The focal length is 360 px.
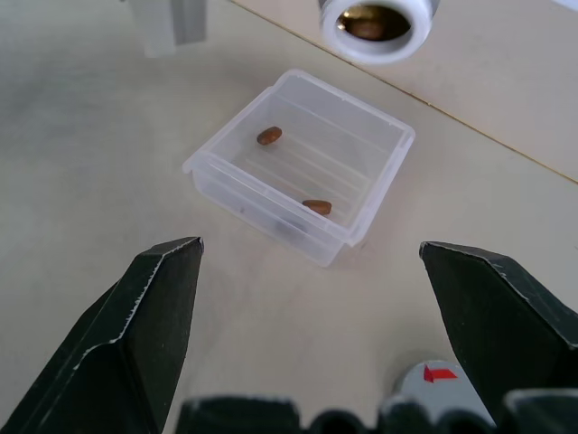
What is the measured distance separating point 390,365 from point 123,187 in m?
0.179

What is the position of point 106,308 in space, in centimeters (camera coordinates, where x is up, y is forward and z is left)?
(-1.7, 6.3, 3.1)

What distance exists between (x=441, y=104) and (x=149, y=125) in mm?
252

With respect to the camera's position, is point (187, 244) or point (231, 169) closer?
point (187, 244)

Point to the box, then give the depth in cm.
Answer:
[263, 203], 19.0 cm

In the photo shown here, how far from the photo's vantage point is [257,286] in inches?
7.66

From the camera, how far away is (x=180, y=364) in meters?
0.082

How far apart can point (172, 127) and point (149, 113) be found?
0.064 ft

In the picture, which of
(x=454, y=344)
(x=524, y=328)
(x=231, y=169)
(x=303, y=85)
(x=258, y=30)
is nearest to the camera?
(x=524, y=328)

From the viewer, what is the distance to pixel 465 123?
1.042ft

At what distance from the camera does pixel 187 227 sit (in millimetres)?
206

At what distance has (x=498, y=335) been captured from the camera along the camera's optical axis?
0.229 ft

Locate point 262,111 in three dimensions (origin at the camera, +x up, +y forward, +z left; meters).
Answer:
(0.072, 0.248, 0.015)

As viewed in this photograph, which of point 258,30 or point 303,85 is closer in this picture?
point 303,85

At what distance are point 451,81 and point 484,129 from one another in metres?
0.065

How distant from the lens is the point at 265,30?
337 mm

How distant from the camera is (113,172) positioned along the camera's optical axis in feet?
0.708

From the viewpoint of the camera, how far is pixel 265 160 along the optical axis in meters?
0.245
